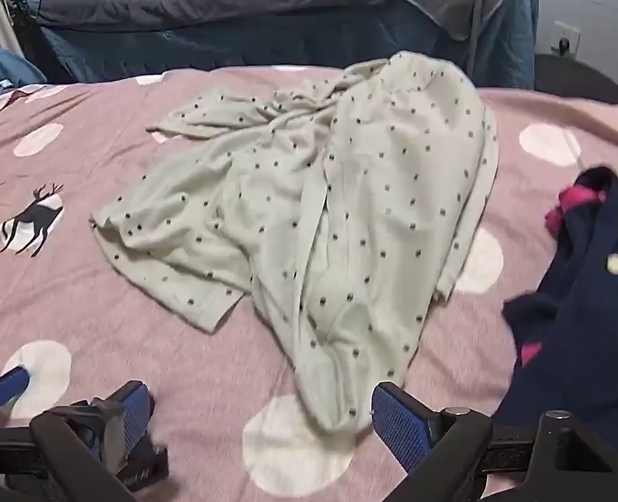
Input: Which would the camera see as farther away: pixel (419, 322) or pixel (120, 92)?
Output: That's pixel (120, 92).
Input: What's the camera-distance offset of pixel (599, 192) beyond pixel (592, 291)?
Output: Around 2 inches deeper.
Input: What distance separates pixel (21, 235) from the camera?
Output: I'd estimate 14 inches.
Input: Determine whether pixel (183, 475) is positioned at a distance of less than 20 inches from the camera. True or false?
Output: true
Input: How far would I have to move to get from pixel (120, 92) to pixel (599, 192) in a straight line?
Output: Around 21 inches, point to point.
